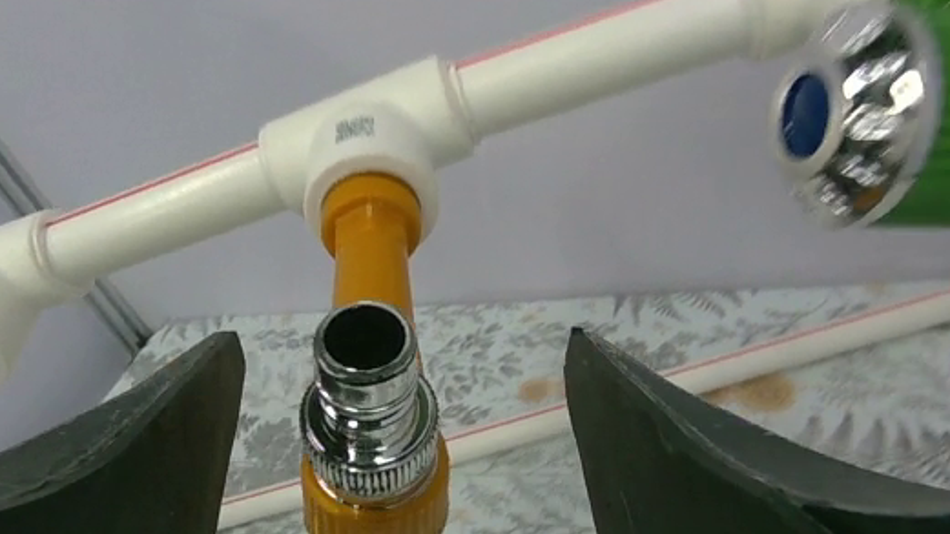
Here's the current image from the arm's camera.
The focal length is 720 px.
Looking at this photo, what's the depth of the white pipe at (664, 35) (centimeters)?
20.3 centimeters
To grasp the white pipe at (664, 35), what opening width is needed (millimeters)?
23 millimeters
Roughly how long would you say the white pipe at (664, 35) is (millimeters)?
82 millimeters
